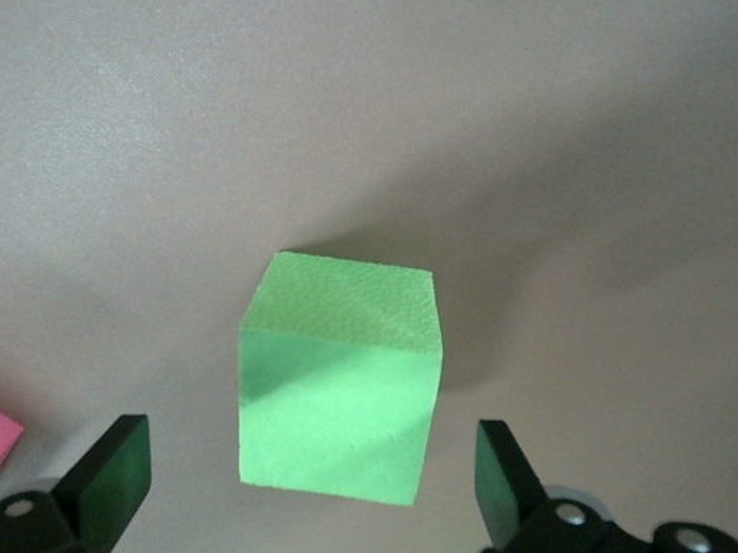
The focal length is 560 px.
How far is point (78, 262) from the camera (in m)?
0.224
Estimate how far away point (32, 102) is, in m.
0.202
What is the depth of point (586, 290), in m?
0.214
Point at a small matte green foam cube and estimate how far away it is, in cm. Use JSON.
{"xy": [338, 335], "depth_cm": 16.1}
